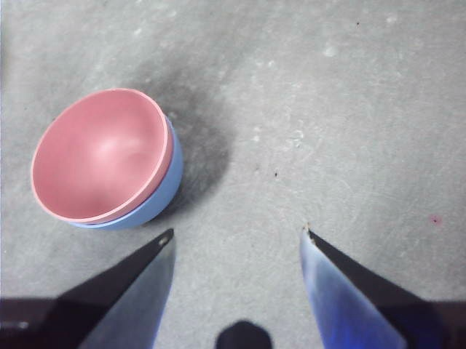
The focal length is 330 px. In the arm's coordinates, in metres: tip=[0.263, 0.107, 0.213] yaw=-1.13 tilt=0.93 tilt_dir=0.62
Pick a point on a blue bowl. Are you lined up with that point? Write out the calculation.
Blue bowl: pixel (161, 198)
Where the gripper would land if it went straight down: (284, 311)
Offset right in the picture ≈ -0.109 m
Offset up in the picture ≈ 0.097 m
Picture right, in the arm's axes = (cos(yaw), sin(yaw)) = (cos(-1.13), sin(-1.13)) = (0.427, -0.904)
Picture up, in the arm's axes = (-sin(yaw), cos(yaw)) = (0.904, 0.427)
Move = offset right × picture right + offset up × picture up = -0.109 × (0.427, -0.904) + 0.097 × (0.904, 0.427) = (0.041, 0.140) m
Target = tip + move = (0.263, 0.107) + (0.041, 0.140) = (0.304, 0.247) m
Distance to move = √(0.041² + 0.140²) = 0.146 m
Lined up (within 0.02 m)? 0.146 ≥ 0.02, so no
